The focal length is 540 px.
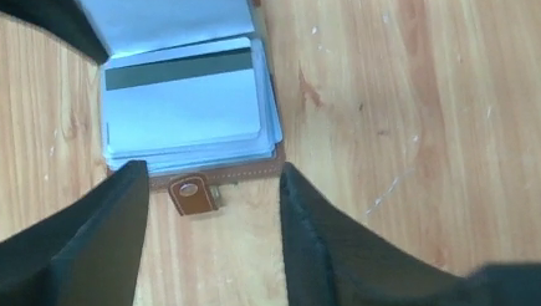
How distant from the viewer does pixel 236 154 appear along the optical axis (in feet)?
0.965

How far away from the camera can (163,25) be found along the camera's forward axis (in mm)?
297

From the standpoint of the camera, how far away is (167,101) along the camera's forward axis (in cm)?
29.5

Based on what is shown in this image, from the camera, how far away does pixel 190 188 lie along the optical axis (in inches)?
11.71

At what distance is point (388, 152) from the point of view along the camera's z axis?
298mm

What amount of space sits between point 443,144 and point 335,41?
0.082 m

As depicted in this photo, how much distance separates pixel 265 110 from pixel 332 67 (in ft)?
0.155

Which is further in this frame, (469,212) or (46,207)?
(46,207)

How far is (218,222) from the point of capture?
0.307 metres

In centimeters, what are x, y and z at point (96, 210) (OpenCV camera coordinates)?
(-3.4, 1.1, 10.4)

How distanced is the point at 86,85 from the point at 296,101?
130 mm

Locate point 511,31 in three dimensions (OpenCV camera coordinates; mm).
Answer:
(130, -66, 295)

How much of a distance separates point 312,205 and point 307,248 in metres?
0.020

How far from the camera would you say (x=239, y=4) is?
0.292 meters

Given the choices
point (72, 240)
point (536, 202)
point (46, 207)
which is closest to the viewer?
point (72, 240)

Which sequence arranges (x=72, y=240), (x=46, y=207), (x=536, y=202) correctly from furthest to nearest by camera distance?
(x=46, y=207), (x=536, y=202), (x=72, y=240)

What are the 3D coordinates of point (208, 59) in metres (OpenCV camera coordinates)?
(-0.035, -0.053, 0.296)

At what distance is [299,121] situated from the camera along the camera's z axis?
30.5cm

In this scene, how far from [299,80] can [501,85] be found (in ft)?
0.355

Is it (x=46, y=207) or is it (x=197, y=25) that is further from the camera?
(x=46, y=207)

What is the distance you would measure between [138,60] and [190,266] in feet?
0.397

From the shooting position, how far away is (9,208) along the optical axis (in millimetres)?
321
